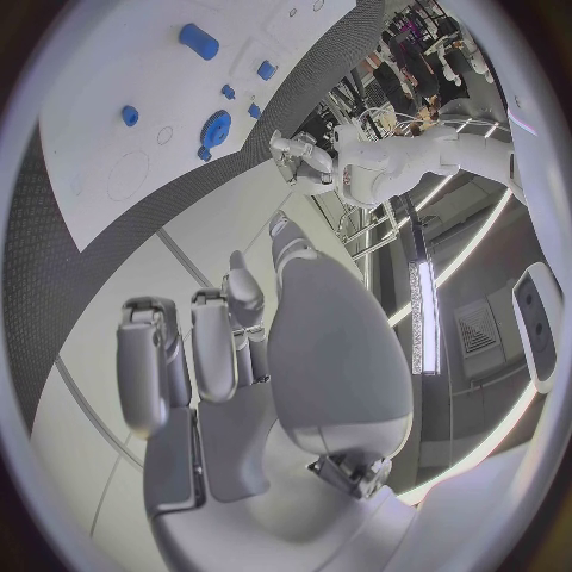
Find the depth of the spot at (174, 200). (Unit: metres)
0.283 metres
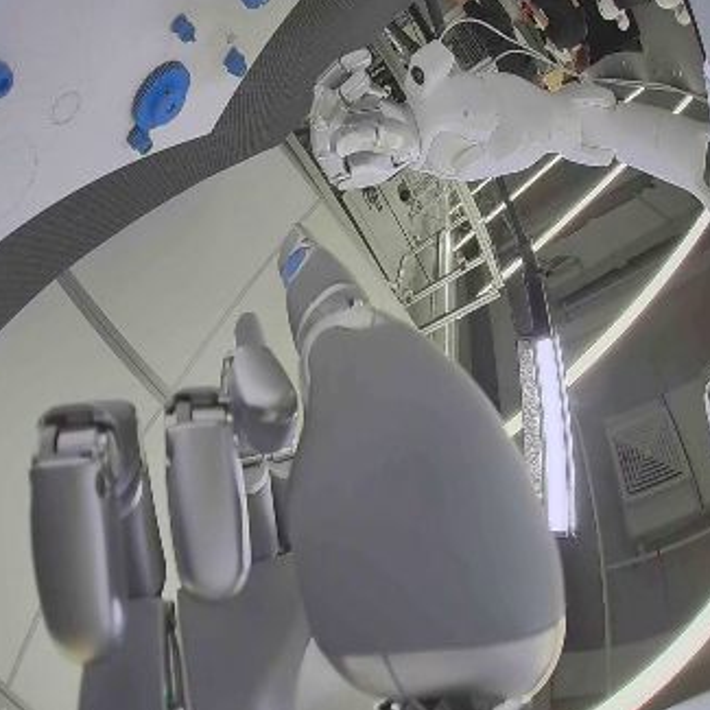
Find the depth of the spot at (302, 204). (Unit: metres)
1.350 metres
